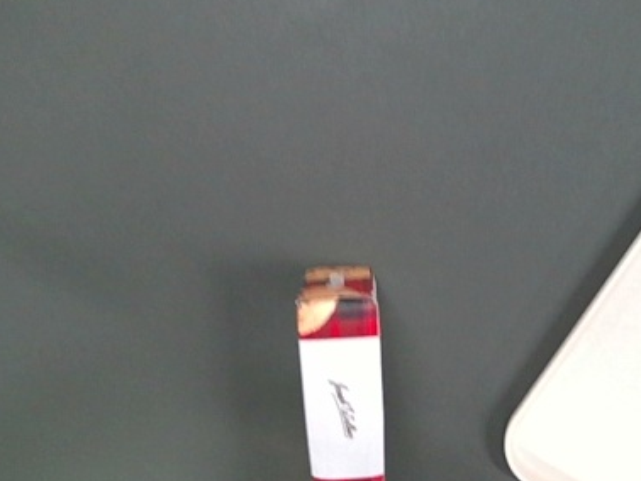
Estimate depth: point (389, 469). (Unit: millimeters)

409 millimeters from the camera.

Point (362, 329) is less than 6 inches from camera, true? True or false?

false

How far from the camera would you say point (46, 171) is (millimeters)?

400 millimeters.

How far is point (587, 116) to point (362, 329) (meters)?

About 0.184 meters, straight-line.

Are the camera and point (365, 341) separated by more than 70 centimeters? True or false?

false

